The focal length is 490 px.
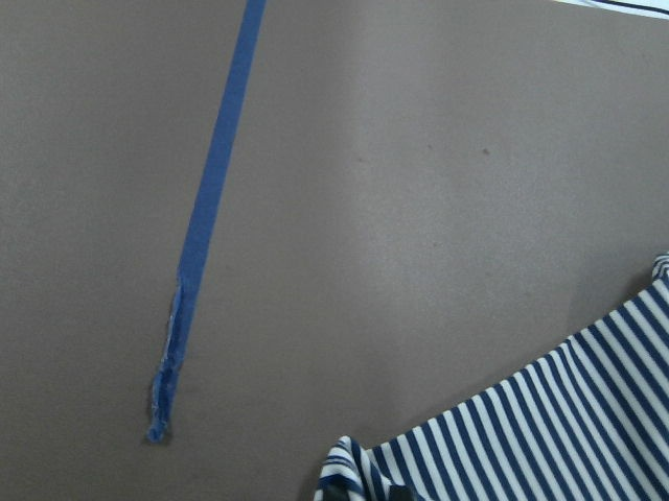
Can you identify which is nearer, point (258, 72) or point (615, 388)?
point (615, 388)

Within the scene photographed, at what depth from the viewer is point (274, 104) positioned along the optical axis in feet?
0.748

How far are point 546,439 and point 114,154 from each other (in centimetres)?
20.6

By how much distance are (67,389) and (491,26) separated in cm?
26.6

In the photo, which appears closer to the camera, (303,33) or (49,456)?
(49,456)

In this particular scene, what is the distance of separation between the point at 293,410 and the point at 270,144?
11.5 cm

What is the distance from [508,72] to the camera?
0.252 meters

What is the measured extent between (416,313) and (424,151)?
3.11 inches

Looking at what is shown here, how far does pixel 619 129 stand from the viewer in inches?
9.55

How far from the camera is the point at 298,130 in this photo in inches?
8.79

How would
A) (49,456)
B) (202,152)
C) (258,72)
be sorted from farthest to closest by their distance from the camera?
1. (258,72)
2. (202,152)
3. (49,456)

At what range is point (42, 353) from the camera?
0.171m

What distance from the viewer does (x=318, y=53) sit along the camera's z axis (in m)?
0.245

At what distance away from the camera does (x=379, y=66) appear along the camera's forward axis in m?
0.245

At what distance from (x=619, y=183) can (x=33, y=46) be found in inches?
11.20

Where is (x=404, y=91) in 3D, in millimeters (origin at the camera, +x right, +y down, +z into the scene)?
(34, -80, 239)

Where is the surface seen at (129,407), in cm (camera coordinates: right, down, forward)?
(-7.1, 5.3, 16.6)

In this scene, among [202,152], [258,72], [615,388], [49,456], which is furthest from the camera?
[258,72]

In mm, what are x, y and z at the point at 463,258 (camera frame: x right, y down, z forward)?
(54, 2, 203)

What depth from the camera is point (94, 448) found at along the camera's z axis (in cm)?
16.0

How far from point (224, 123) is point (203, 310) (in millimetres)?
89

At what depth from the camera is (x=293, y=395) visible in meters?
0.173
